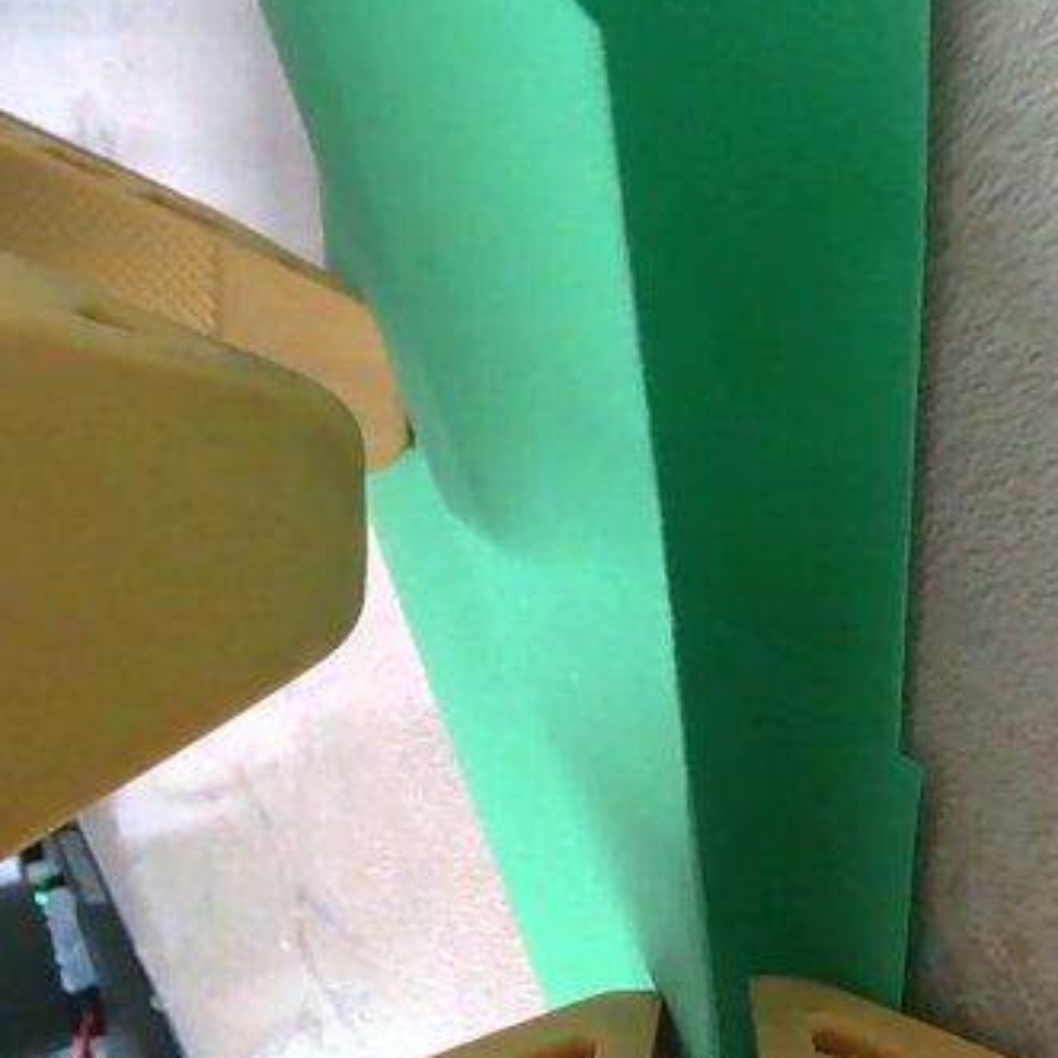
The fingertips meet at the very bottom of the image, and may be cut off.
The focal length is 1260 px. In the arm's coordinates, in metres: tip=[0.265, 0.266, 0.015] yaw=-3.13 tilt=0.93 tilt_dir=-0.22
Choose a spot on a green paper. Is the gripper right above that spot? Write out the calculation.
Green paper: pixel (605, 68)
Spot straight below the gripper: (795, 1001)
Error right in the picture ≈ 0.000 m
Error up in the picture ≈ 0.067 m
Picture right, in the arm's axes = (cos(yaw), sin(yaw)) = (cos(-3.13), sin(-3.13)) = (-1.000, -0.012)
Picture up, in the arm's axes = (-sin(yaw), cos(yaw)) = (0.012, -1.000)
Move = error right × picture right + error up × picture up = 0.000 × (-1.000, -0.012) + 0.067 × (0.012, -1.000) = (0.001, -0.067) m
New position = tip + move = (0.265, 0.266) + (0.001, -0.067) = (0.266, 0.199) m
Length of the move = √(0.001² + (-0.067)²) = 0.067 m
Lined up (within 0.02 m)? 0.067 ≥ 0.02, so no
